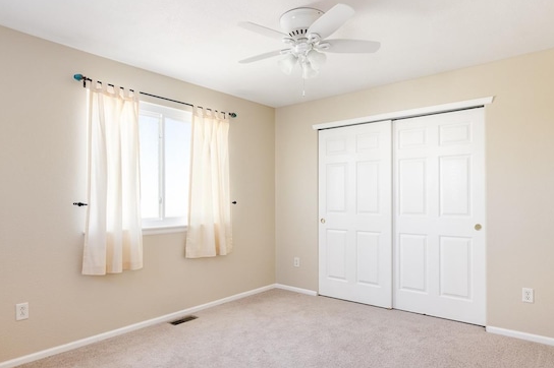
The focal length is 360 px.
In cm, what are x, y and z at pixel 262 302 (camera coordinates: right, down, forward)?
(-17, 139, 414)

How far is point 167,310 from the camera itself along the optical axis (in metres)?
3.56

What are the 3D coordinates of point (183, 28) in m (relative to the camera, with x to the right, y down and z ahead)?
(-0.69, -1.14, 2.66)

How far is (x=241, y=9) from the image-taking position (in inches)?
94.0

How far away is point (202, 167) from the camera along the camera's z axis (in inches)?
152

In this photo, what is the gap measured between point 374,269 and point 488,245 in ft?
3.93

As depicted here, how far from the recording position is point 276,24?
2586 mm

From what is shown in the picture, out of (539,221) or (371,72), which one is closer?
(539,221)

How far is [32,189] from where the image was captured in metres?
2.68

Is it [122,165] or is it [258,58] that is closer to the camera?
[258,58]

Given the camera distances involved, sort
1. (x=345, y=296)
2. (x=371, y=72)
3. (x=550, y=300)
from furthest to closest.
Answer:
(x=345, y=296) > (x=371, y=72) > (x=550, y=300)

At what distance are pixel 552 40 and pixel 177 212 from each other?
365cm

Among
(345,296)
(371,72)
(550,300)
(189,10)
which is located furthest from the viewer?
(345,296)

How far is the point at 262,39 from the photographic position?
9.29 ft

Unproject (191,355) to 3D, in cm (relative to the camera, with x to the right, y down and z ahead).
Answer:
(-66, 133, 272)

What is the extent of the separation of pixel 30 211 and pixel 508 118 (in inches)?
158

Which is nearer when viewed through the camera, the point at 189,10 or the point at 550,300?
the point at 189,10

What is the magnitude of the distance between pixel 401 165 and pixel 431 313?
5.15 ft

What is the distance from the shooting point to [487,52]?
3.10 m

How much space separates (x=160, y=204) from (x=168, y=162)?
0.45 m

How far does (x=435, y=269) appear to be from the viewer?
12.0 feet

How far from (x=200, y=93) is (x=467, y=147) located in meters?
2.81

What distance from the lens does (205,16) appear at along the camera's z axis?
2.49 m
